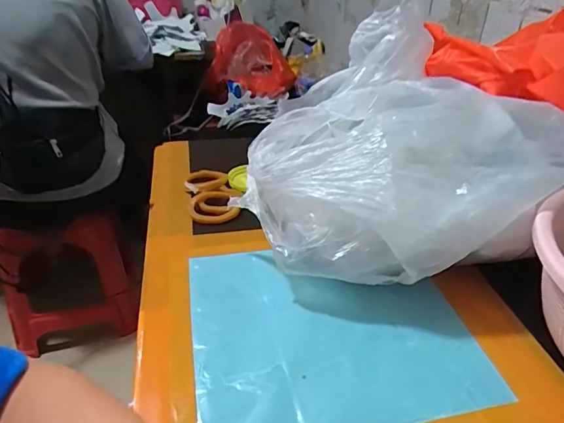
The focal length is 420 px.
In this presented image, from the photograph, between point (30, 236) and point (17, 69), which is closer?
point (17, 69)

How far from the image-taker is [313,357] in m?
0.353

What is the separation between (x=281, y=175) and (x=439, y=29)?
40.9 cm

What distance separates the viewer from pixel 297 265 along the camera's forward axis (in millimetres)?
378

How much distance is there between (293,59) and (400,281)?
1.357m

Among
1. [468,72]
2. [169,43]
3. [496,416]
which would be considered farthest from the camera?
[169,43]

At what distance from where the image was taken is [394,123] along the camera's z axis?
382 mm

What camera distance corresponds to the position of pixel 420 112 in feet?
1.298

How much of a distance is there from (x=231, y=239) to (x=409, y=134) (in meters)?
0.232

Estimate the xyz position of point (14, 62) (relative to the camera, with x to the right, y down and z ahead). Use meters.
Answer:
(-0.518, -0.288, 0.816)

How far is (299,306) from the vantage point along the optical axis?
0.404m

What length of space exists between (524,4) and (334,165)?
0.545 meters

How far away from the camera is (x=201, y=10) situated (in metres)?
1.486

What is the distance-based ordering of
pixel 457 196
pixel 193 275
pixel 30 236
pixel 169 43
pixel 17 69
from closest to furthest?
pixel 457 196
pixel 193 275
pixel 17 69
pixel 30 236
pixel 169 43

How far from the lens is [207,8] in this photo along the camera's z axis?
4.944 feet

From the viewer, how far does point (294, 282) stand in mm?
418

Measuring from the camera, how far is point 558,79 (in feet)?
1.507

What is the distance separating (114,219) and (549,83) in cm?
98.7

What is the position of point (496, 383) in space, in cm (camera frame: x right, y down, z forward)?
(17.3, 13.9, 34.0)

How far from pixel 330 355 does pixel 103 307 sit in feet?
3.337

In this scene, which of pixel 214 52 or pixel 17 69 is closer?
pixel 17 69

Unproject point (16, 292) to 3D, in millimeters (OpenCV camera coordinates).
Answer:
(-612, 186, 972)

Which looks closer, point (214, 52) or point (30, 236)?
point (30, 236)
